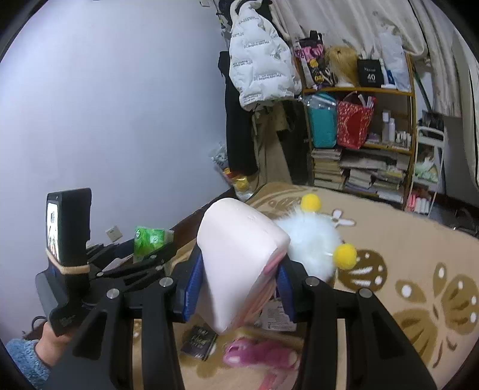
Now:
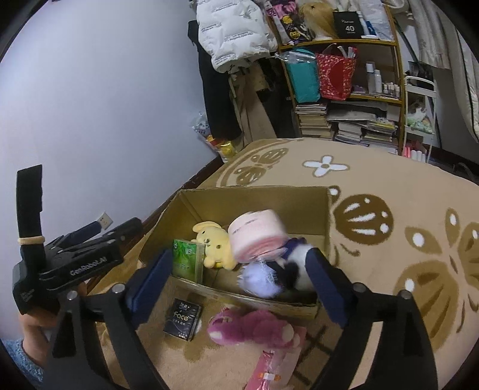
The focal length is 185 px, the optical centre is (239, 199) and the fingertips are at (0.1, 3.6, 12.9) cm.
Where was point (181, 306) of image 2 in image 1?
[199, 332]
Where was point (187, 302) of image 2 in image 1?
[205, 329]
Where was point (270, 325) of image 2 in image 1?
[279, 352]
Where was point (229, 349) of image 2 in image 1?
[239, 369]
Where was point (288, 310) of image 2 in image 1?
[294, 342]
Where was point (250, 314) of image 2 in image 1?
[261, 343]
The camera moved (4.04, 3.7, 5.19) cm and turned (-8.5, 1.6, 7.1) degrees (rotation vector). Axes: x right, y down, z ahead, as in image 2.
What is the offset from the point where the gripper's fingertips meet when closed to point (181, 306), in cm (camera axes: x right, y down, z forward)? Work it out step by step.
Match in image 1: (199, 332)
Lens distortion: too large to triangulate
Estimated depth ≈ 24.9 cm
Right of the camera ≈ -9.2 cm
Down from the camera ≈ 17.1 cm
From the fingertips = (right, down, depth) − fingertips = (-9.2, 17.1, 24.9) − (0.1, 3.6, 12.9) = (-9.3, 13.5, 12.0) cm
Would the fingertips close on that exact spot? no
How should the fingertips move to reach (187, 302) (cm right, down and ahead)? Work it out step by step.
Match in image 1: (205, 329)
Lens distortion: too large to triangulate
Estimated depth ≈ 25.6 cm
Right of the camera ≈ -8.2 cm
Down from the camera ≈ 16.5 cm
From the fingertips = (right, down, depth) − fingertips = (-8.2, 16.5, 25.6) − (0.1, 3.6, 12.9) = (-8.3, 12.9, 12.7) cm
Would the fingertips close on that exact spot? no
